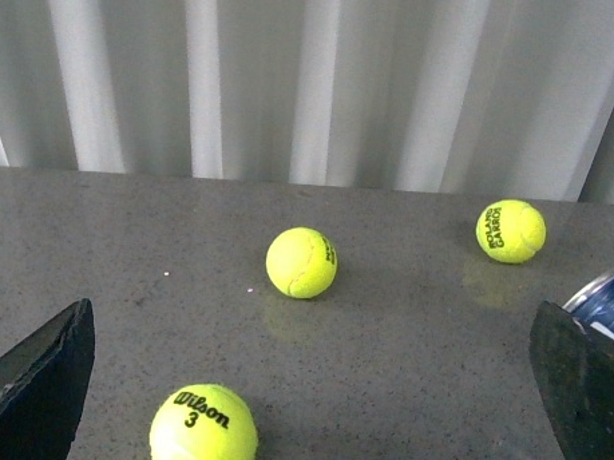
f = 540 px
**Question:** Quick one: is the gripper right or left of the yellow ball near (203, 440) in the frame? Format: JSON
**Answer:** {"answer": "right"}

**Question:** Should the gripper go down or up in the frame to narrow its gap to the yellow ball? Format: JSON
**Answer:** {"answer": "down"}

